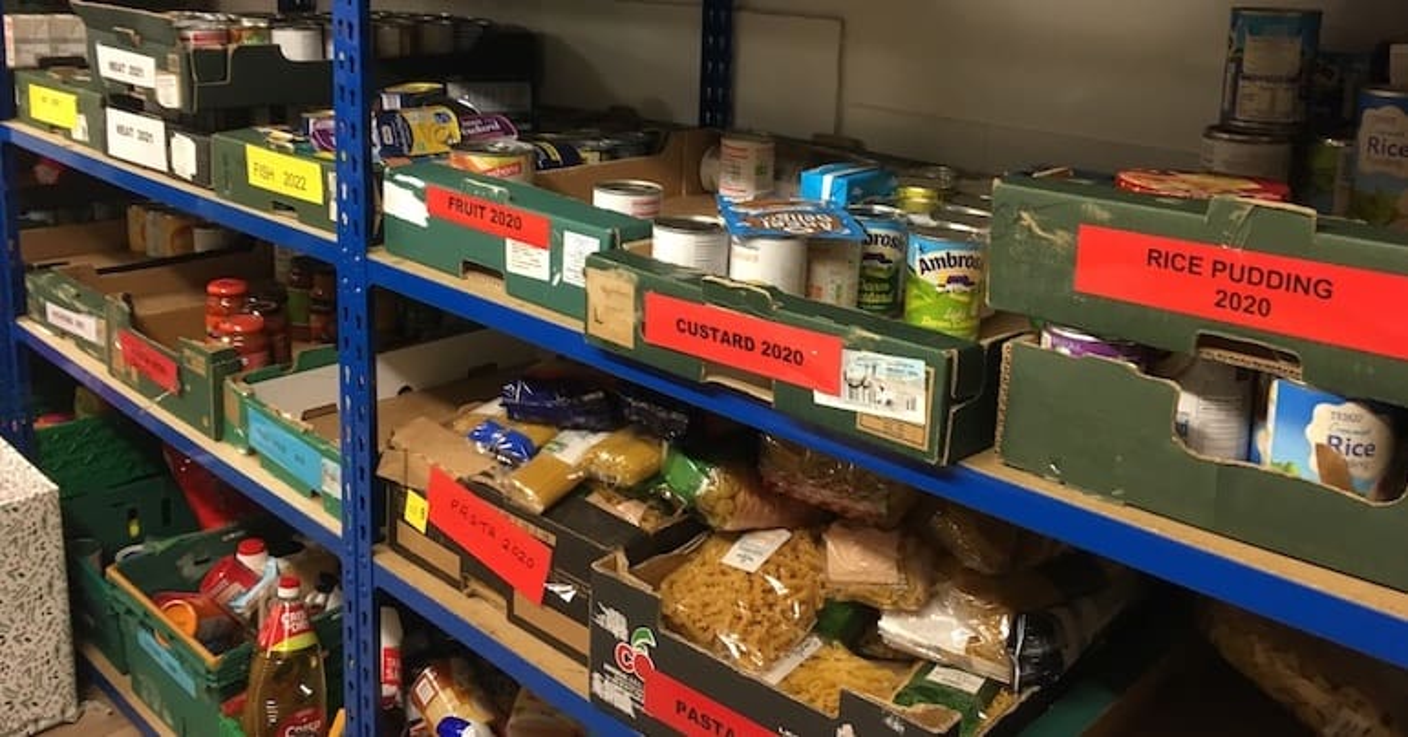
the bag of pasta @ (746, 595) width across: 0.16 m
